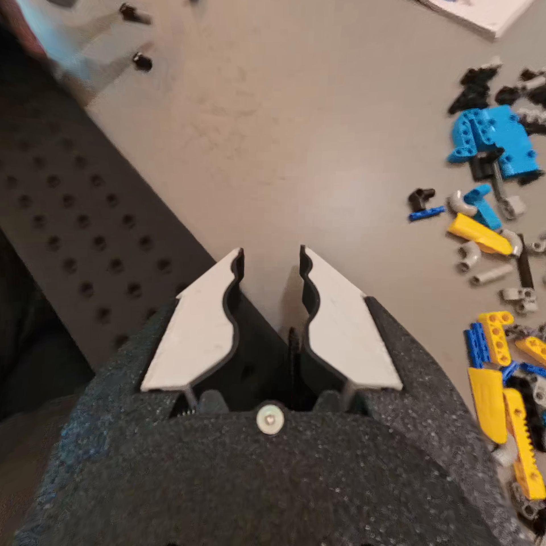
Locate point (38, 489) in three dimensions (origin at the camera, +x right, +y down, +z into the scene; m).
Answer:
(-0.124, 0.114, 0.121)

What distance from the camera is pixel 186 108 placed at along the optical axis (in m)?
0.20

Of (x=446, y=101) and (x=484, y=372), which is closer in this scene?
(x=484, y=372)

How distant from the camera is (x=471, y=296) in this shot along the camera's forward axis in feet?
0.51

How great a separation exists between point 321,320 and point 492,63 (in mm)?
267

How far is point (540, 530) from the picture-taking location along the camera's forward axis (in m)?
0.12

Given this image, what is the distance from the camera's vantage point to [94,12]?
22.6 cm

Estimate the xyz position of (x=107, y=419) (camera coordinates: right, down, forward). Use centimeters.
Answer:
(-4.0, 3.5, 5.5)

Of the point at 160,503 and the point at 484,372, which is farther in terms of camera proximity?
the point at 484,372

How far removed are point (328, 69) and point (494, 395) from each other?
271mm

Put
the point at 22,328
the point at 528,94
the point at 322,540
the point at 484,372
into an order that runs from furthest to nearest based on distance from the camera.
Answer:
1. the point at 528,94
2. the point at 22,328
3. the point at 484,372
4. the point at 322,540

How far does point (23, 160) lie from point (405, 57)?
31.8cm

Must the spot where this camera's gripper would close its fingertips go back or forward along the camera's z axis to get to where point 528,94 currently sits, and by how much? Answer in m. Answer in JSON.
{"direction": "forward", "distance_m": 0.032}

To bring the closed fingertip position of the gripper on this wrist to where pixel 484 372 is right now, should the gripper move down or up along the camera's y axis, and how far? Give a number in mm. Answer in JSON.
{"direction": "down", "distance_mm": 76}

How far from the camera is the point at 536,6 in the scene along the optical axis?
0.20 metres

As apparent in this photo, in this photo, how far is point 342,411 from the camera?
67 millimetres

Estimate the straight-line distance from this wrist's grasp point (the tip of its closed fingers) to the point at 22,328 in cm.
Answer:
18.2

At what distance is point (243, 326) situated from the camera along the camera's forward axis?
0.14m

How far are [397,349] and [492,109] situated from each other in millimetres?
224

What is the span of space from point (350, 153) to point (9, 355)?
11.16 inches

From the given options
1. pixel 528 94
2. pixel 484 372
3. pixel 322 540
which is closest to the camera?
pixel 322 540

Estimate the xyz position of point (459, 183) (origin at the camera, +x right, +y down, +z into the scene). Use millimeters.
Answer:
(141, -68, 173)

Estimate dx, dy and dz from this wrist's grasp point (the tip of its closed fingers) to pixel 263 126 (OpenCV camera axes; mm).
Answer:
(-7, -107, 39)

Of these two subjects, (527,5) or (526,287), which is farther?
(527,5)

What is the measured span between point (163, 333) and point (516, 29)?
36.1cm

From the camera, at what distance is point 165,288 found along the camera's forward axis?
0.476 ft

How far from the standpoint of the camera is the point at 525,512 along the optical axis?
0.413 feet
